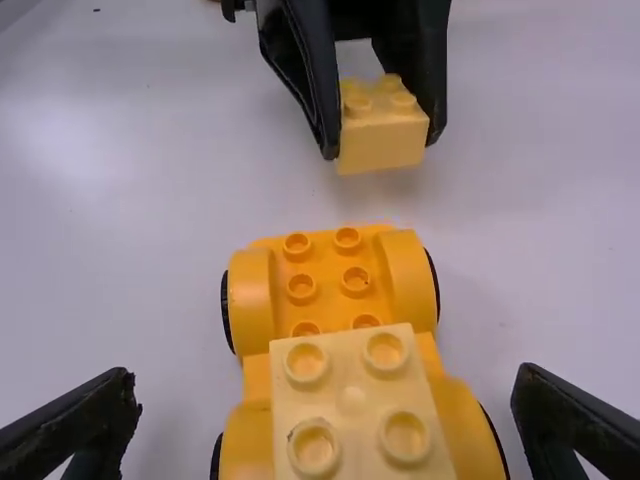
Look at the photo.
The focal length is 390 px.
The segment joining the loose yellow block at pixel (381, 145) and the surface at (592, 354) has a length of 0.09 meters.
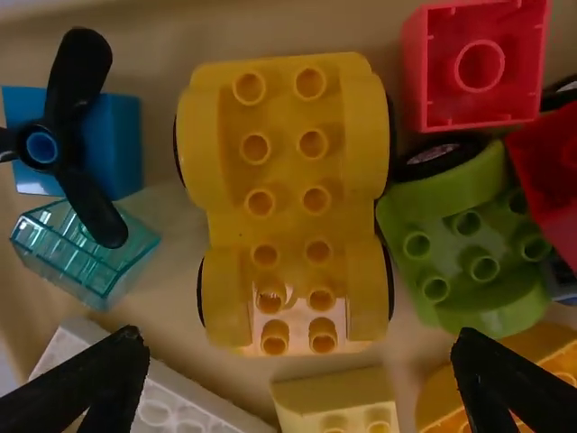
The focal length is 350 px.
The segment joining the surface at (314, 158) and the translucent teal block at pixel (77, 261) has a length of 0.08 meters.
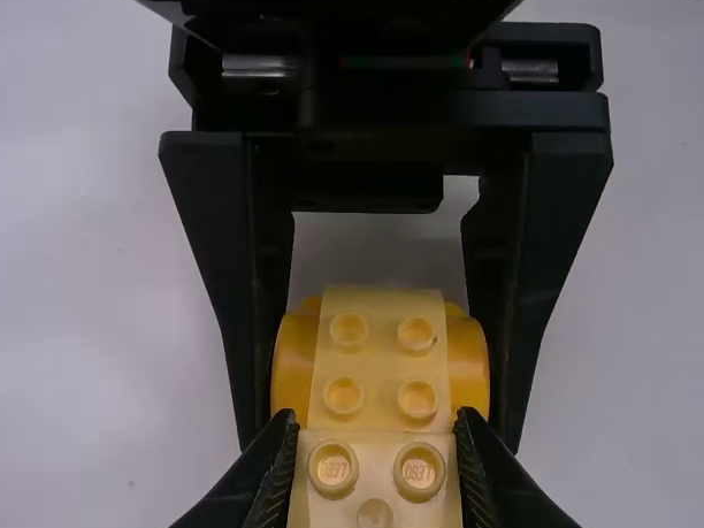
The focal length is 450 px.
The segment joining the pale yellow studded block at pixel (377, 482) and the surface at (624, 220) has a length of 0.15 meters.
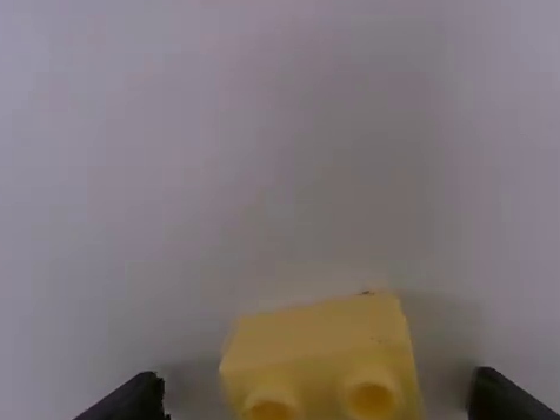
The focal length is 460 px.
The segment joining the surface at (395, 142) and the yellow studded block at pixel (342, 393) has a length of 0.04 meters.
